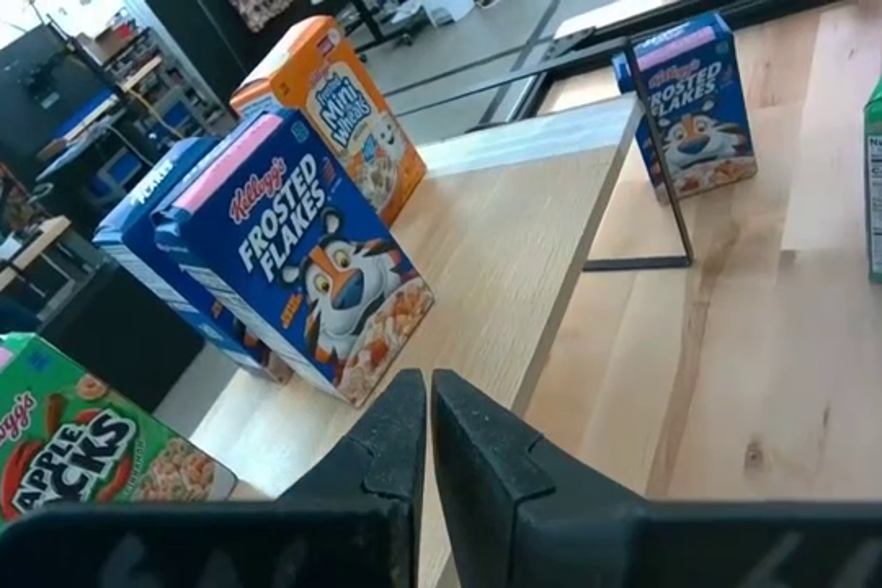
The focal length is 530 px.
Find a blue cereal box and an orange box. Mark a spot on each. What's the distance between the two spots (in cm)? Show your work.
Blue cereal box: at (273, 231), depth ~ 21.8 cm
Orange box: at (311, 79), depth ~ 31.1 cm
Gap in the image plane ~ 10.2 cm
Depth gap = 31.1 - 21.8 = 9.3 cm
Straight-line distance = sqrt(gap in the image plane**2 + depth gap**2) = sqrt(10.2**2 + 9.3**2) = 13.8 cm
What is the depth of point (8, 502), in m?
0.194
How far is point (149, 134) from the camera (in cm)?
301.2
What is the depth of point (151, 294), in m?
2.400
